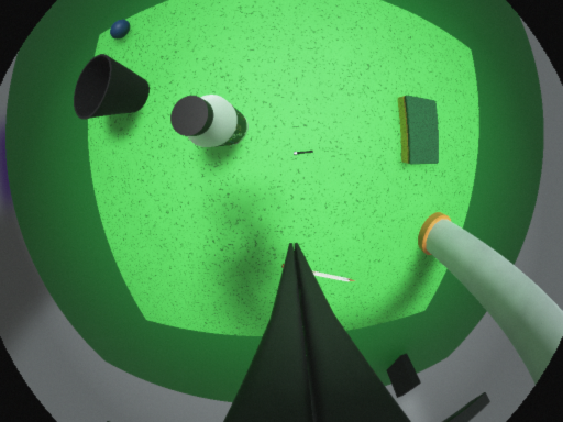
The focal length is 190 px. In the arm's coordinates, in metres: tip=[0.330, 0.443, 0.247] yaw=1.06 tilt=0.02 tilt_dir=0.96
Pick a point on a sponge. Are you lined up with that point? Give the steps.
Sponge: at (418, 130)
Spot straight below the gripper: (283, 191)
Error right in the picture ≈ 0.199 m
Error up in the picture ≈ 0.108 m
Picture right, in the arm's axes = (cos(yaw), sin(yaw)) = (cos(1.06), sin(1.06)) = (0.489, 0.872)
Picture up, in the arm's axes = (-sin(yaw), cos(yaw)) = (-0.872, 0.489)
Move = error right × picture right + error up × picture up = 0.199 × (0.489, 0.872) + 0.108 × (-0.872, 0.489) = (0.003, 0.226) m
Target = tip + move = (0.330, 0.443) + (0.003, 0.226) = (0.333, 0.669) m
Distance to move = √(0.003² + 0.226²) = 0.226 m
Lined up (within 0.02 m)? 0.226 ≥ 0.02, so no
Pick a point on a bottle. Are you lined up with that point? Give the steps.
Bottle: at (200, 118)
Spot straight below the gripper: (283, 191)
Error right in the picture ≈ -0.063 m
Error up in the picture ≈ 0.088 m
Picture right, in the arm's axes = (cos(yaw), sin(yaw)) = (cos(1.06), sin(1.06)) = (0.489, 0.872)
Picture up, in the arm's axes = (-sin(yaw), cos(yaw)) = (-0.872, 0.489)
Move = error right × picture right + error up × picture up = -0.063 × (0.489, 0.872) + 0.088 × (-0.872, 0.489) = (-0.108, -0.012) m
Target = tip + move = (0.330, 0.443) + (-0.108, -0.012) = (0.222, 0.431) m
Distance to move = √((-0.108)² + (-0.012)²) = 0.109 m
Lined up (within 0.02 m)? 0.109 ≥ 0.02, so no
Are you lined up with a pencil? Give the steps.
Pencil: at (330, 276)
Spot straight below the gripper: (283, 191)
Error right in the picture ≈ 0.086 m
Error up in the picture ≈ -0.151 m
Picture right, in the arm's axes = (cos(yaw), sin(yaw)) = (cos(1.06), sin(1.06)) = (0.489, 0.872)
Picture up, in the arm's axes = (-sin(yaw), cos(yaw)) = (-0.872, 0.489)
Move = error right × picture right + error up × picture up = 0.086 × (0.489, 0.872) + (-0.151) × (-0.872, 0.489) = (0.174, 0.001) m
Target = tip + move = (0.330, 0.443) + (0.174, 0.001) = (0.504, 0.444) m
Distance to move = √(0.174² + 0.001²) = 0.174 m
Lined up (within 0.02 m)? 0.174 ≥ 0.02, so no
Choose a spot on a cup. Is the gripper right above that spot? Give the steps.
Cup: at (118, 91)
Spot straight below the gripper: (283, 191)
Error right in the picture ≈ -0.203 m
Error up in the picture ≈ 0.153 m
Picture right, in the arm's axes = (cos(yaw), sin(yaw)) = (cos(1.06), sin(1.06)) = (0.489, 0.872)
Picture up, in the arm's axes = (-sin(yaw), cos(yaw)) = (-0.872, 0.489)
Move = error right × picture right + error up × picture up = -0.203 × (0.489, 0.872) + 0.153 × (-0.872, 0.489) = (-0.233, -0.102) m
Target = tip + move = (0.330, 0.443) + (-0.233, -0.102) = (0.097, 0.341) m
Distance to move = √((-0.233)² + (-0.102)²) = 0.254 m
Lined up (within 0.02 m)? 0.254 ≥ 0.02, so no
